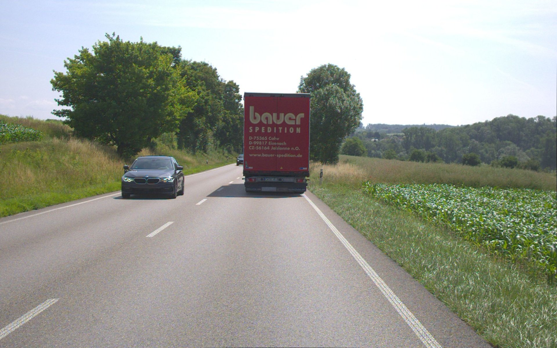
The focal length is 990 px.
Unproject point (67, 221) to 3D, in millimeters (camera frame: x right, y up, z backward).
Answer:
(-4679, -1133, -22215)

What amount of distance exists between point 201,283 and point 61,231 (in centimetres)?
809

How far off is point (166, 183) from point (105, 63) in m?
31.8

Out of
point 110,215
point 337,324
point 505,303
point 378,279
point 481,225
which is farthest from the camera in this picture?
point 481,225

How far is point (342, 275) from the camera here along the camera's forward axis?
1269cm

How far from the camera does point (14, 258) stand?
14.3 meters

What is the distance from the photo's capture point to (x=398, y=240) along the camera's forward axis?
53.3ft

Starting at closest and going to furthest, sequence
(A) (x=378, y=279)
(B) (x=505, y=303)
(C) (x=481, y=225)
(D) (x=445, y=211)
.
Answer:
(B) (x=505, y=303)
(A) (x=378, y=279)
(C) (x=481, y=225)
(D) (x=445, y=211)

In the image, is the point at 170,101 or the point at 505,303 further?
the point at 170,101

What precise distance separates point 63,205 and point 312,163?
40.6 ft

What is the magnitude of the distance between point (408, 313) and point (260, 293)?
6.14ft

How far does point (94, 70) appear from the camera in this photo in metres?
65.6

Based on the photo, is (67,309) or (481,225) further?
(481,225)

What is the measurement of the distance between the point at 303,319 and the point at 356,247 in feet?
24.4

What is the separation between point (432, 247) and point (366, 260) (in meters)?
1.16

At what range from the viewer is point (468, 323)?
358 inches

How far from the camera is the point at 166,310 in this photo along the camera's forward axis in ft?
31.8

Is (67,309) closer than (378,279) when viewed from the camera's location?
Yes

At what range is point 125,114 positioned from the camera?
66022 mm

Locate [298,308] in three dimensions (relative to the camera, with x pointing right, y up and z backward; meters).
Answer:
(0.22, -1.37, -9.90)

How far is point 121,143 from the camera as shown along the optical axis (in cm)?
6817

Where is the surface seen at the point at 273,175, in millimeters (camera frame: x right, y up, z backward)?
(-129, -195, -41015)

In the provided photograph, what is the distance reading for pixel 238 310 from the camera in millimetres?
9721
